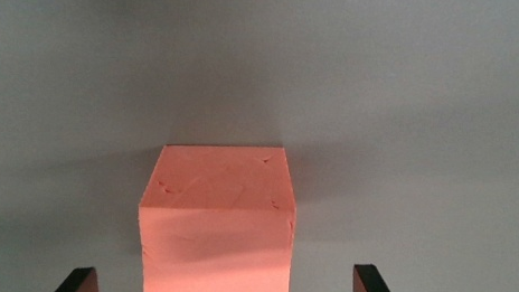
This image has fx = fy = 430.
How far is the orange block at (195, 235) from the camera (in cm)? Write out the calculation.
Physical span ≈ 6.1 cm
Opposite edges: (140, 235), (291, 237)
Apparent span = √((291 − 140)² + (237 − 235)²) = 151 px
Distance from the camera = focal length × physical span / apparent span = 430 × 6.1 / 151 = 17.4 cm
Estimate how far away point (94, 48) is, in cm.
20.4
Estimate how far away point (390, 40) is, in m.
0.205
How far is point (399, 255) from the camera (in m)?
0.254
